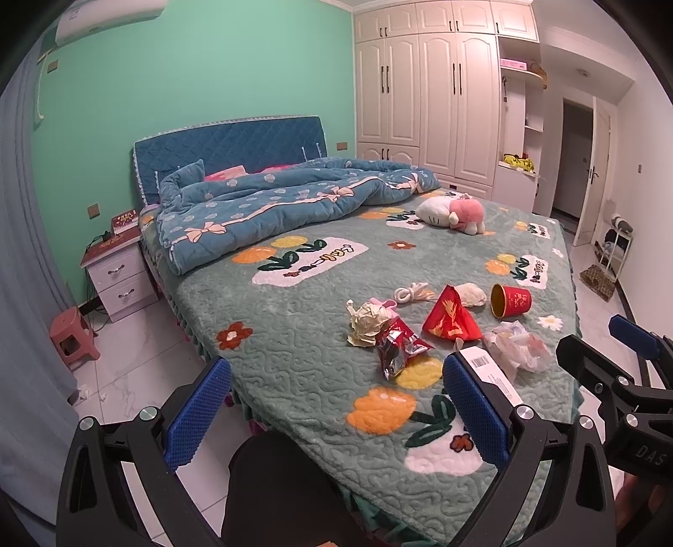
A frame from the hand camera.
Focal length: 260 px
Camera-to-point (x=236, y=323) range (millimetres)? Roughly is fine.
Point (x=236, y=323) appears at a camera distance of 503 millimeters.

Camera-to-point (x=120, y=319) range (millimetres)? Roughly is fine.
Point (x=120, y=319) appears at a camera distance of 1251 millimeters.

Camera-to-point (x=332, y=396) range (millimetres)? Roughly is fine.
Point (x=332, y=396) appears at a camera distance of 360 millimeters.

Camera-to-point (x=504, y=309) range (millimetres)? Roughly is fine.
Point (x=504, y=309) appears at a camera distance of 438 millimeters.

